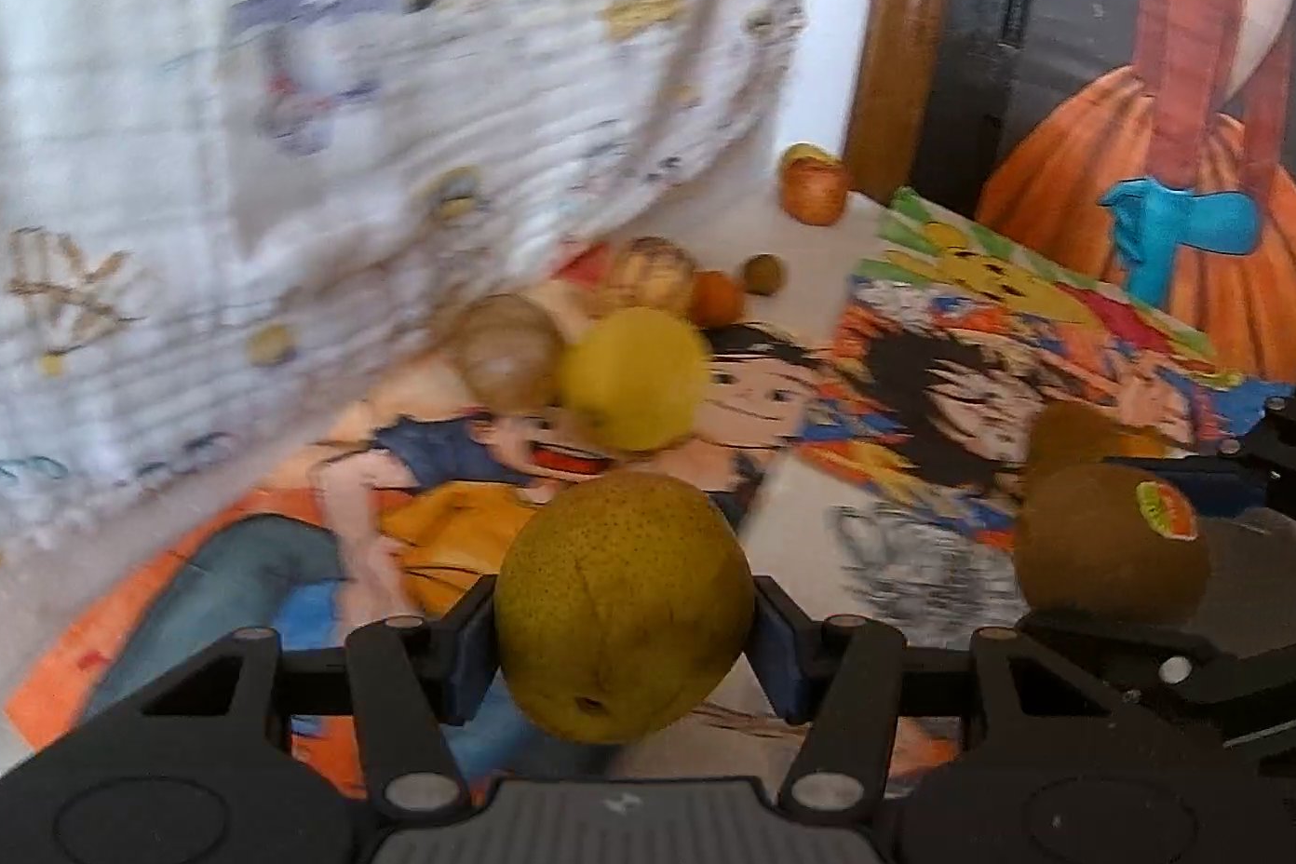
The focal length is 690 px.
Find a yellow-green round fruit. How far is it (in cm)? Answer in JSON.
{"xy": [627, 586], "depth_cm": 11.8}
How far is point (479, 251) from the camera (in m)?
0.24
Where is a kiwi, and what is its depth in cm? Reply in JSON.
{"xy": [1113, 540], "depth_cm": 14.3}
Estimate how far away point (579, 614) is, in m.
0.12
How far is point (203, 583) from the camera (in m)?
0.17
